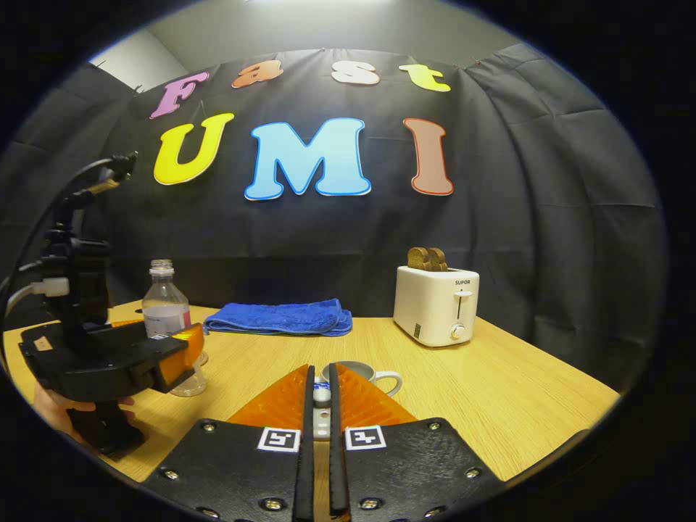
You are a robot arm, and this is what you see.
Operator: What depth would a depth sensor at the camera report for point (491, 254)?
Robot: 63.9 centimetres
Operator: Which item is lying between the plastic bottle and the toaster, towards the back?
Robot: A folded blue towel.
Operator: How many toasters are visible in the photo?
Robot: There is one toaster visible.
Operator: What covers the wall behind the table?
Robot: The wall is covered with black fabric decorated with colourful letters.
